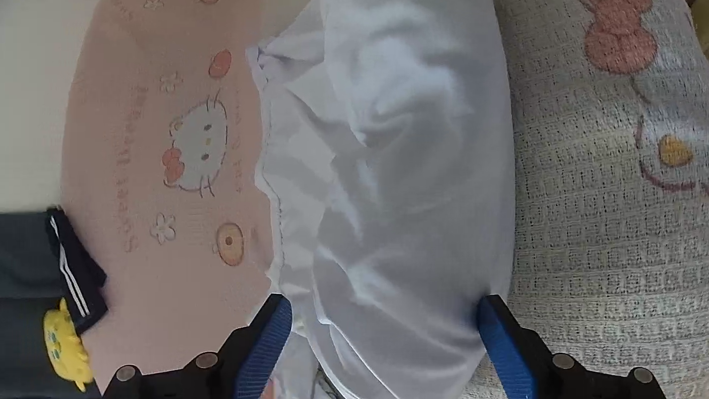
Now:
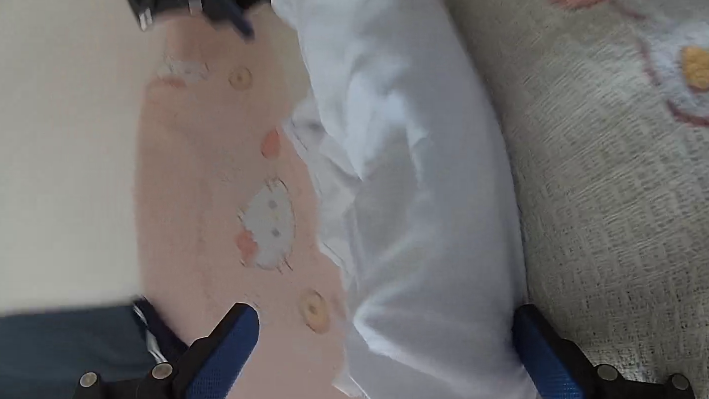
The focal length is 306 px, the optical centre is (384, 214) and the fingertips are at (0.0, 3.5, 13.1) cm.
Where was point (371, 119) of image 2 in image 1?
[395, 80]
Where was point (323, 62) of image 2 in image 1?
[351, 10]
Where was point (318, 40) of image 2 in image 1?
out of view
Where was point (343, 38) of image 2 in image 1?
out of view
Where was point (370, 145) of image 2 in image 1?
[384, 102]
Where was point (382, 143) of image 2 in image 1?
[402, 104]
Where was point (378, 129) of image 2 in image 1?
[403, 91]
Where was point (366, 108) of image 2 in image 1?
[392, 69]
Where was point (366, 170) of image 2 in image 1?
[371, 123]
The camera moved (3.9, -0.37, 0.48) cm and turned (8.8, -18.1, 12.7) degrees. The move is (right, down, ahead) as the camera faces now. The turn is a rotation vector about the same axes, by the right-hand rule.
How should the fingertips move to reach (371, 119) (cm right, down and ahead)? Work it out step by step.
Match in image 1: (395, 80)
Lens distortion: small
Corrected for the turn = (395, 80) rotated by (-8.8, 18.1, -12.7) degrees = (467, 118)
Shift in x = 467 - 371 = 96 px
Pixels from centre = 467 - 384 = 83 px
Depth = (focal length × move right - pixels from centre × move ahead) / shift = (306 × 3.9 - 83 × 0.48) / 96 = (1193.4 - 39.84) / 96 = 1153.56 / 96 = 12.0 cm
Right of the camera ≈ -0.5 cm
Down from the camera ≈ -3.9 cm
Offset = (right, down, depth) - fingertips = (-0.5, -3.9, 12.0) - (0.0, 3.5, 13.1) = (-0.5, -7.4, -1.1) cm
Between the fingers? no
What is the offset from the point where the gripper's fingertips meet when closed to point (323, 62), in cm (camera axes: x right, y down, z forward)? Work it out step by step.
Match in image 1: (351, 10)
Lens distortion: large, but it mostly cancels out here
Corrected for the turn = (351, 10) rotated by (-8.8, 18.1, -12.7) degrees = (411, 73)
Shift in x = 411 - 323 = 88 px
Pixels from centre = 411 - 384 = 27 px
Depth = (focal length × move right - pixels from centre × move ahead) / shift = (306 × 3.9 - 27 × 0.48) / 88 = (1193.4 - 12.96) / 88 = 1180.44 / 88 = 13.4 cm
Right of the camera ≈ -2.9 cm
Down from the camera ≈ -7.4 cm
Offset = (right, down, depth) - fingertips = (-2.9, -7.4, 13.4) - (0.0, 3.5, 13.1) = (-2.9, -10.9, 0.3) cm
Between the fingers? no
